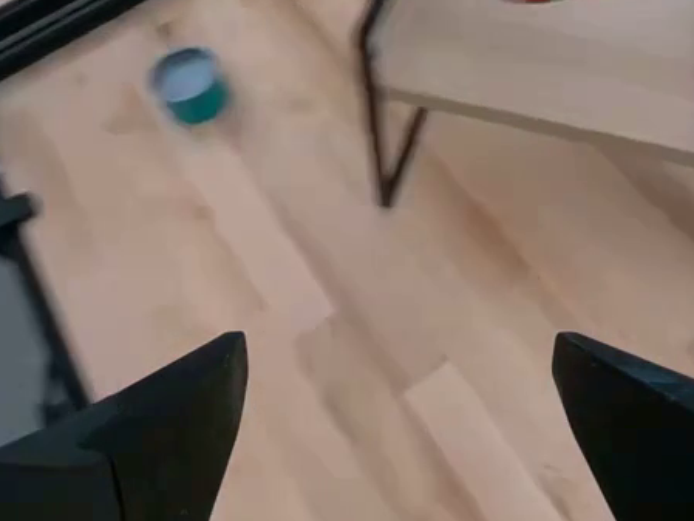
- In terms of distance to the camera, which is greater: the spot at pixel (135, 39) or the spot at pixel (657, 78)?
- The spot at pixel (135, 39).
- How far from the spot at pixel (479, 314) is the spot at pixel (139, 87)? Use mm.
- 392 millimetres.
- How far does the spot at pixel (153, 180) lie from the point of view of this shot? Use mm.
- 456 millimetres.
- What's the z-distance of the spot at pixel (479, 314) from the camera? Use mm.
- 369 millimetres.
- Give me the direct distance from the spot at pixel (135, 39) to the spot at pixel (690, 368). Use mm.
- 580 millimetres.
